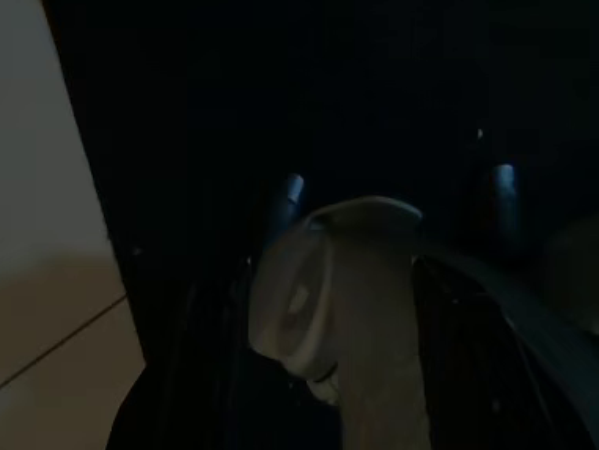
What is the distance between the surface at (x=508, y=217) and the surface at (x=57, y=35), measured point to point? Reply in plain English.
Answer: The vector from the surface at (x=508, y=217) to the surface at (x=57, y=35) has a length of 43.2 centimeters.
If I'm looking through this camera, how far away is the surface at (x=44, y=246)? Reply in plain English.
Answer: The camera sees the surface at (x=44, y=246) at a depth of 56.7 centimeters.
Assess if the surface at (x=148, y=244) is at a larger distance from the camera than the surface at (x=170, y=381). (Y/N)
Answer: Y
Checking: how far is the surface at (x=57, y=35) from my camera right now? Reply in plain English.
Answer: From the lens, the surface at (x=57, y=35) is about 52.0 centimeters away.
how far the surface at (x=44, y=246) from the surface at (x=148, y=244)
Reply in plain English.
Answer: The Euclidean distance from the surface at (x=44, y=246) to the surface at (x=148, y=244) measures 9.2 centimeters.
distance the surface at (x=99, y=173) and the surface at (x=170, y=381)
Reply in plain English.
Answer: The 3D distance between the surface at (x=99, y=173) and the surface at (x=170, y=381) comes to 50.8 centimeters.
